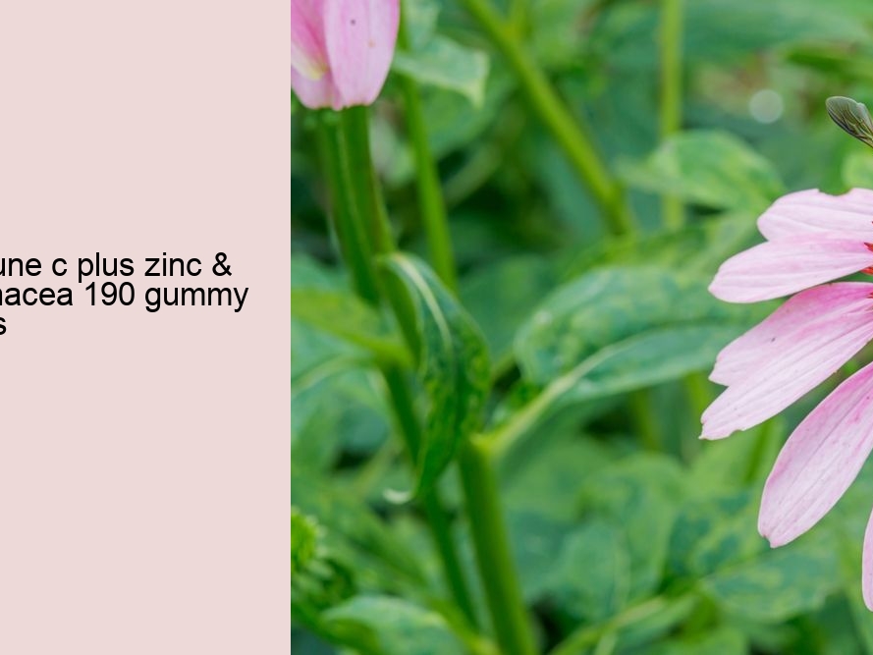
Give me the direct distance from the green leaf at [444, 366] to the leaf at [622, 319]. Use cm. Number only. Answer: 4.1
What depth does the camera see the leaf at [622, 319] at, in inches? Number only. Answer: 14.1
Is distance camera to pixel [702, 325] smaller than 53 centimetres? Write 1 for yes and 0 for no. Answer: 1
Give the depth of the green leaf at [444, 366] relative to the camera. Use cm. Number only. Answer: 32.9
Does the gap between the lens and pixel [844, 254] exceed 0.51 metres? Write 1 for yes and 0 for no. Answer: 0
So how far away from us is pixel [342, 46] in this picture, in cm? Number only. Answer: 28.7
